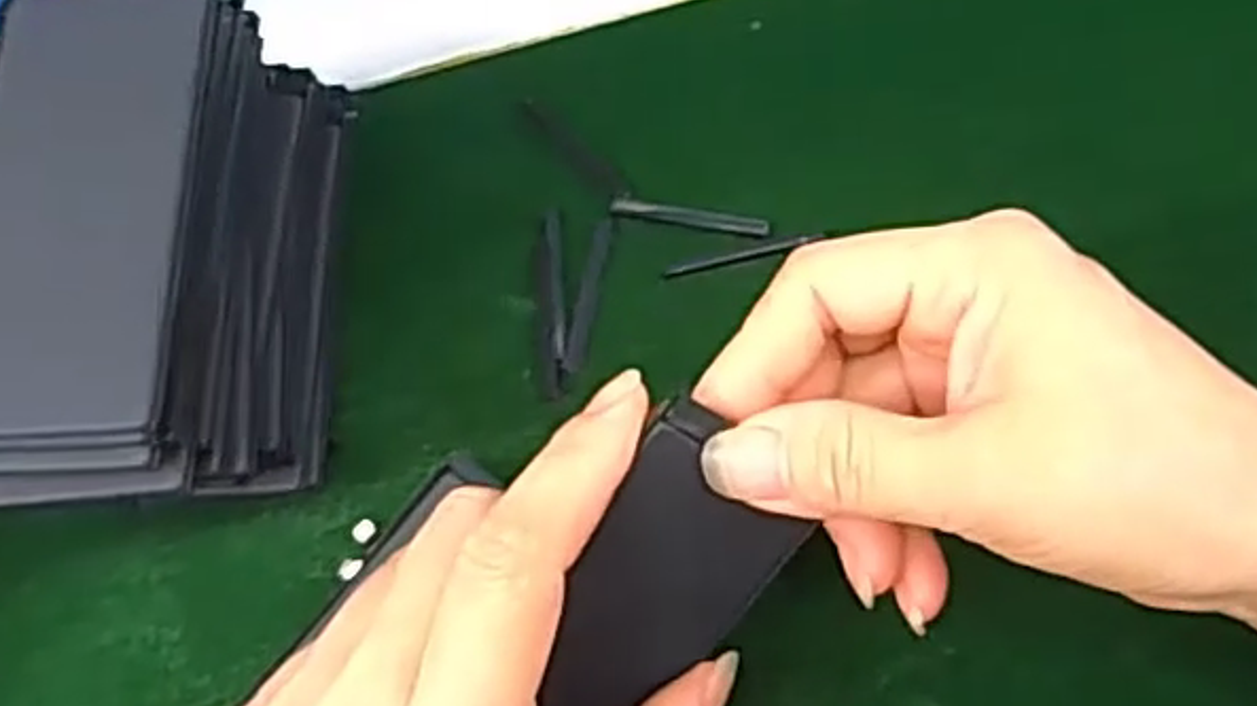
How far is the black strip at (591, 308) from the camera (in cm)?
32.2
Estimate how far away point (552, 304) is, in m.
0.319
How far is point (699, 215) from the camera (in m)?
0.330
